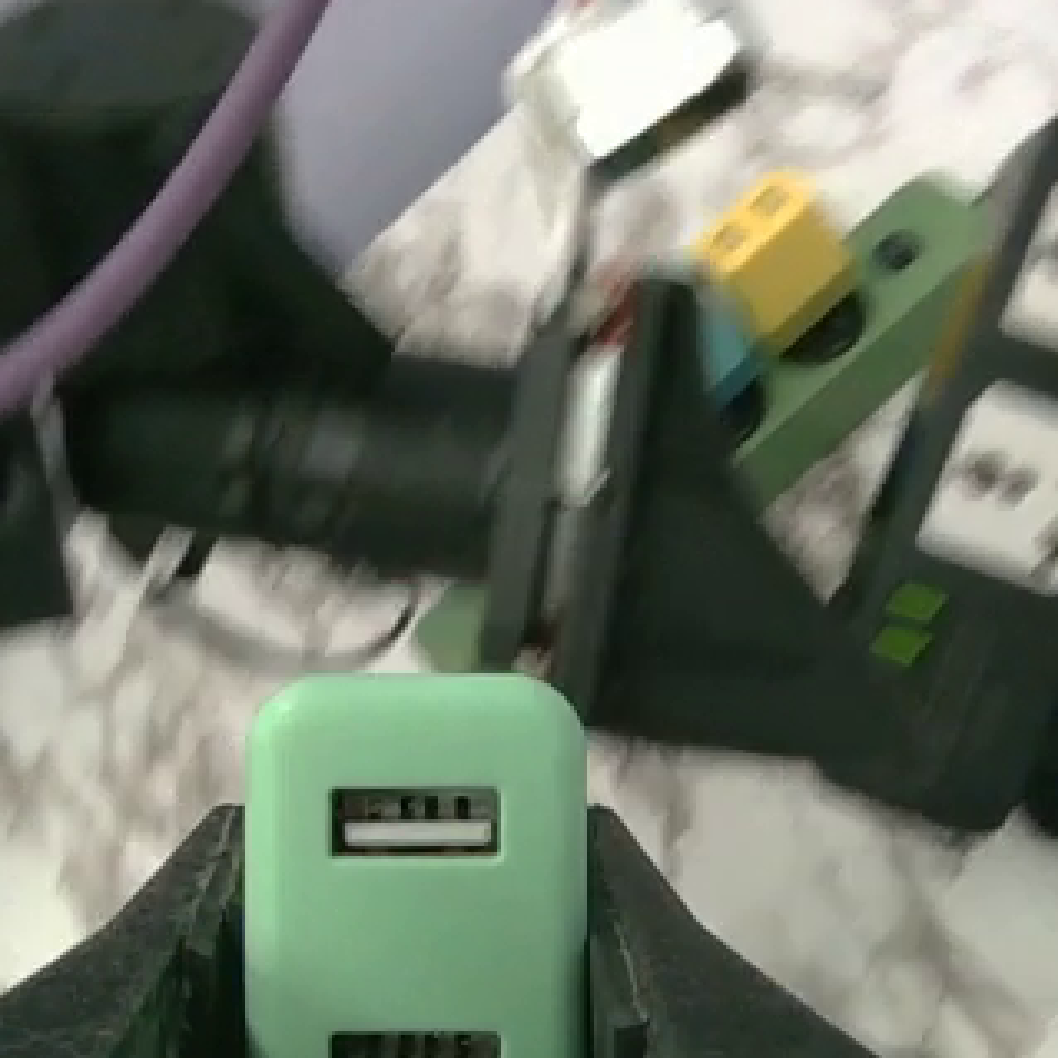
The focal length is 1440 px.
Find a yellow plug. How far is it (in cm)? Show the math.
Location: (767, 253)
Endpoints: (739, 204), (821, 317)
Size in the image = sqrt((821 - 739)^2 + (317 - 204)^2) = 140 px
Physical size ≈ 4.8 cm
Depth = focal length * physical size / size in the image = 1440 * 4.8 / 140 = 49.4 cm
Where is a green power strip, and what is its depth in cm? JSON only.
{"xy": [867, 353], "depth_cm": 48.9}
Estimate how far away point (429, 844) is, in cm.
11.0
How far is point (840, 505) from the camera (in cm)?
49.6
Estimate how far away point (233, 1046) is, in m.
0.08
